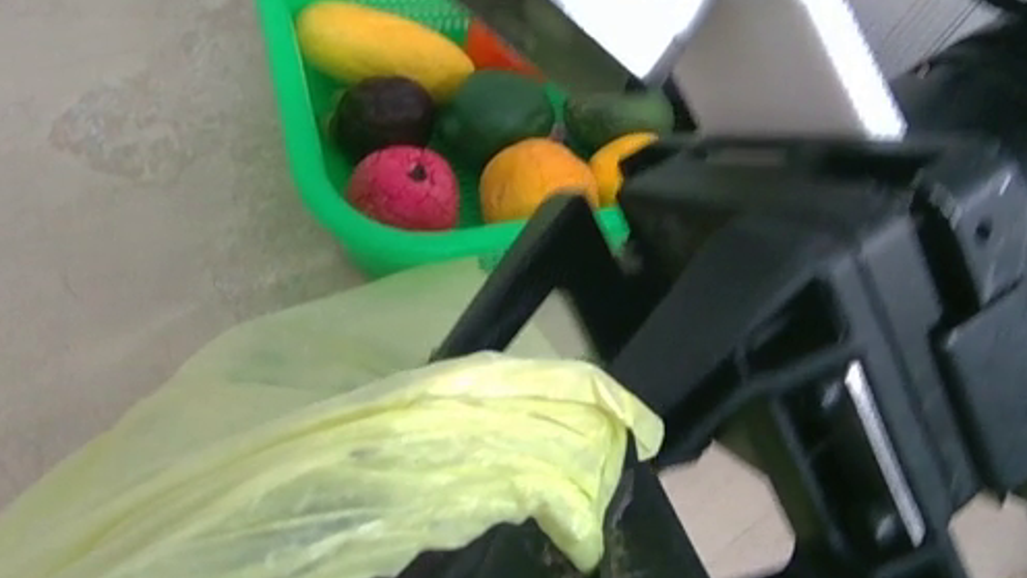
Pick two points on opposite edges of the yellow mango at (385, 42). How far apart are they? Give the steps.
True size ≈ 4.4 cm
Opposite edges: (377, 76), (393, 13)
Size in pixels = sqrt((393 - 377)^2 + (76 - 13)^2) = 65 px
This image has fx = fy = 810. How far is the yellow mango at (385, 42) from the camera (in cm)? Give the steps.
Depth = focal length * true size / size in pixels = 810 * 4.4 / 65 = 54.8 cm
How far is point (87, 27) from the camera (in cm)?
52.5
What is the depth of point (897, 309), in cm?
10.3
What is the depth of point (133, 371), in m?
0.408
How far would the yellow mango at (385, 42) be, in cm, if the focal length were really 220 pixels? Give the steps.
Depth = focal length * true size / size in pixels = 220 * 4.4 / 65 = 14.9 cm
